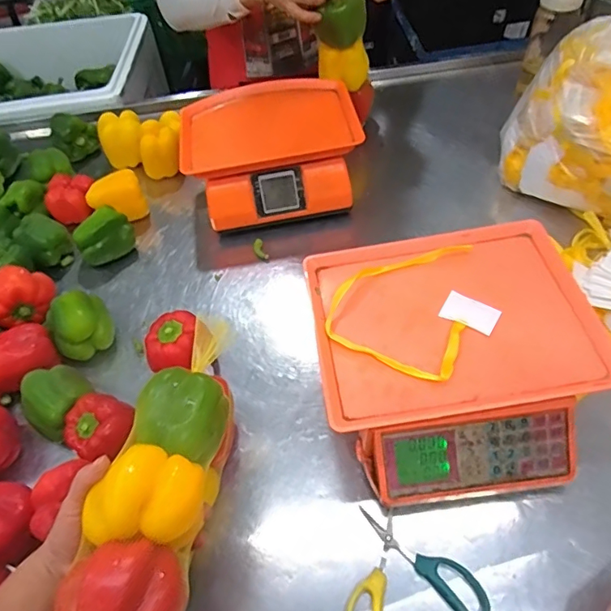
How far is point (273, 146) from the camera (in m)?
0.79
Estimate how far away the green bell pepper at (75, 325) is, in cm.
69.6
